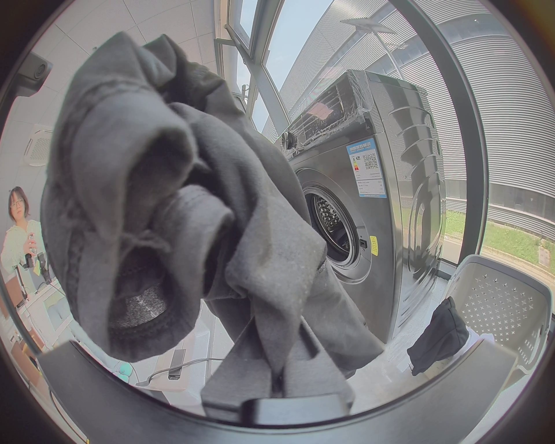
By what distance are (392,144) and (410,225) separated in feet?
0.61

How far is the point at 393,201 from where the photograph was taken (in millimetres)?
241

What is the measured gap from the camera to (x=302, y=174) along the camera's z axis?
1.675 feet

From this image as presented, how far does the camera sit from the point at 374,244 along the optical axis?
321 mm

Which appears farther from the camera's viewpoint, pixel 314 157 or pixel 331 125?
pixel 314 157

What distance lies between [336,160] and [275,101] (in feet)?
5.28

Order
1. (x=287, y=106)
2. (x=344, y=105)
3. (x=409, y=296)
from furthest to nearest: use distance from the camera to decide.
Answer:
(x=287, y=106) → (x=409, y=296) → (x=344, y=105)

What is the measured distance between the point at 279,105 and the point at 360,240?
1686mm

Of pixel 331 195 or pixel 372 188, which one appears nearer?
pixel 372 188

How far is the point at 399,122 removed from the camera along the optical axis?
215 mm

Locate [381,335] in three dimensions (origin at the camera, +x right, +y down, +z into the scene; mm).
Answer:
(398, 435, 420)

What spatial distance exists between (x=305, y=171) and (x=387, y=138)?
0.28 metres

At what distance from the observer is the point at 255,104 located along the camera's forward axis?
2.21 m

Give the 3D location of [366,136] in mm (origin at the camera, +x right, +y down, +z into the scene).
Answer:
(158, -151, 220)

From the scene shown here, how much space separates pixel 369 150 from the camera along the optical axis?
228 millimetres

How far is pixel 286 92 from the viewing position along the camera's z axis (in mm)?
1231

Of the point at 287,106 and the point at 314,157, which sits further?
the point at 287,106

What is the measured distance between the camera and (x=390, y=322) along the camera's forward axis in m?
0.36

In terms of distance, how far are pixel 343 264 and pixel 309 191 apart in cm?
29.5

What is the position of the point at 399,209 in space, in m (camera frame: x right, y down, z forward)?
(0.243, -0.026, 0.250)

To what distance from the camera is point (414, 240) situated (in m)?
0.30

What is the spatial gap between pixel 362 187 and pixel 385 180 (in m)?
0.06

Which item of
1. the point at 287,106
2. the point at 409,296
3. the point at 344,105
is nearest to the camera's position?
the point at 344,105
